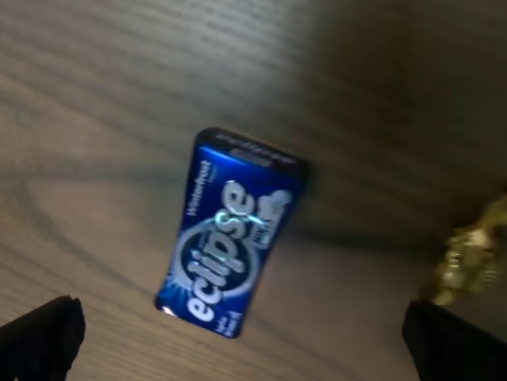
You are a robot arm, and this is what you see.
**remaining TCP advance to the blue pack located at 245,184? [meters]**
About 0.028 meters along the axis.

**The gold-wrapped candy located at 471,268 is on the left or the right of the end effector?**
Should be right.

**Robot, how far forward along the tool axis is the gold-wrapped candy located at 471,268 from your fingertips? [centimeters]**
Close to 2.1 centimeters.

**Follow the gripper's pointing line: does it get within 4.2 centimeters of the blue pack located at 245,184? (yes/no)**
Yes.

